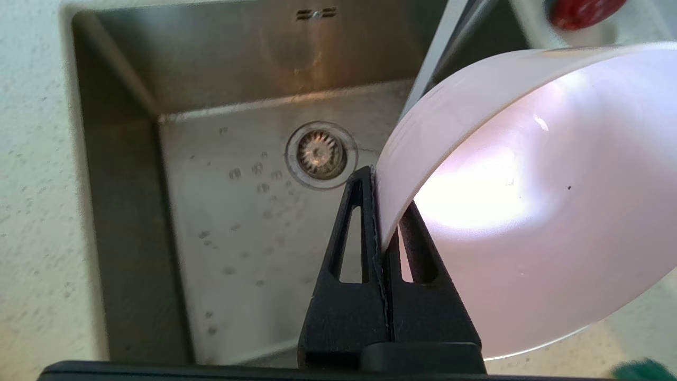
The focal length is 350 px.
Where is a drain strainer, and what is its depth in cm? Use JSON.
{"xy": [320, 155], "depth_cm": 56.5}
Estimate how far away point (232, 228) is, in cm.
51.2
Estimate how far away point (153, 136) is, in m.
0.508
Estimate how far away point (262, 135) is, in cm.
56.0
